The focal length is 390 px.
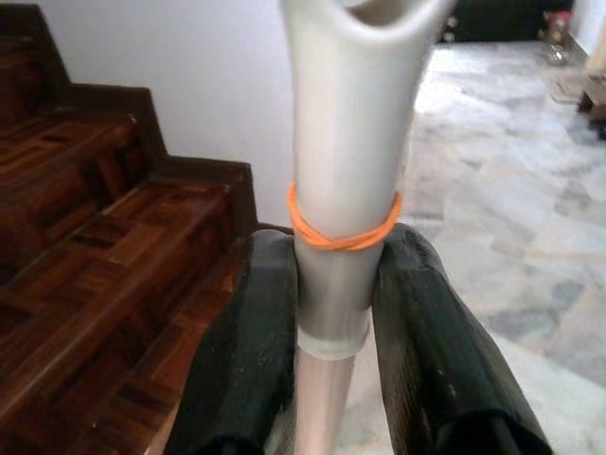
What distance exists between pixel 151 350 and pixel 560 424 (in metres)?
0.838

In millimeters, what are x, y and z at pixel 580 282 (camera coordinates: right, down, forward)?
(765, 154, 1068)

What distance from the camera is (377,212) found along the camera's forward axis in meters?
0.070

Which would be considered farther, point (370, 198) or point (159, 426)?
point (159, 426)

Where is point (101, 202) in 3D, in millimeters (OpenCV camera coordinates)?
(-454, -54, 861)

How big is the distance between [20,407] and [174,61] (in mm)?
640

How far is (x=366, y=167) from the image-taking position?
64 mm

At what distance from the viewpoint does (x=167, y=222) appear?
0.826m

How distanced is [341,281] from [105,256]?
2.602 feet

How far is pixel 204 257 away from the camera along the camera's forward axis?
859 millimetres

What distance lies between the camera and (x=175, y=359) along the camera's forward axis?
0.755 meters

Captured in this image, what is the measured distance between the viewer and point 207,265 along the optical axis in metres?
0.878

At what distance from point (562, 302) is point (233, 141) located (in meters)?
0.936

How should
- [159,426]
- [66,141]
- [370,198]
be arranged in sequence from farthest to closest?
[66,141], [159,426], [370,198]

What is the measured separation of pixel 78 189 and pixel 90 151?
84 mm

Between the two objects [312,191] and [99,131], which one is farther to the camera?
[99,131]

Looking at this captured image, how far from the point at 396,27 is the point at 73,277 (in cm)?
80.6

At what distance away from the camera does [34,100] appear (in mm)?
886

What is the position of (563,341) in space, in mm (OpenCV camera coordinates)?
(620, 276, 922)

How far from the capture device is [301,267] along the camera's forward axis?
8.4 centimetres

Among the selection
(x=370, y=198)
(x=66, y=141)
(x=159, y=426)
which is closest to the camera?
(x=370, y=198)

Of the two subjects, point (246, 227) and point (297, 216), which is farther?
point (246, 227)

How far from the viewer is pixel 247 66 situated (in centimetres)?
73.3
